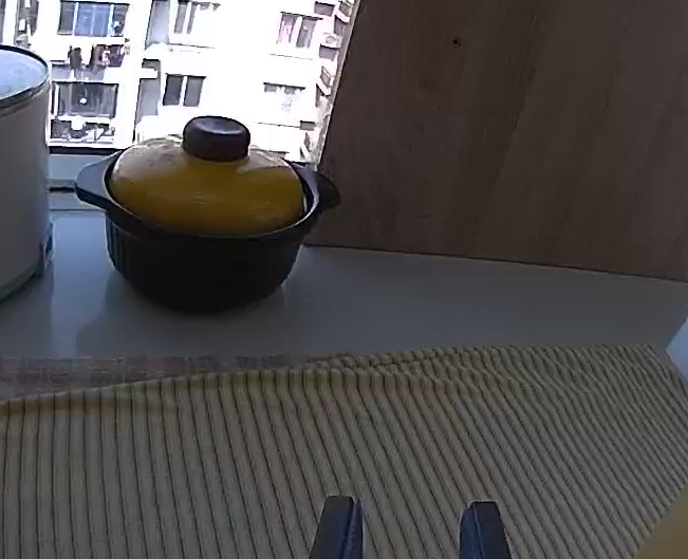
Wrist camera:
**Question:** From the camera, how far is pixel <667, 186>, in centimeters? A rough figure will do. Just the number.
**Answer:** 65

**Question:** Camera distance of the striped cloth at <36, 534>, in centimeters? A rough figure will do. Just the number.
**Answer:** 28

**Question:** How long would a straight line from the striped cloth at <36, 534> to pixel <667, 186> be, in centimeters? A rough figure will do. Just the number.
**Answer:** 67

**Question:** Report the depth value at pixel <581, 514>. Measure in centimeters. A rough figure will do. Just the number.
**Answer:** 37

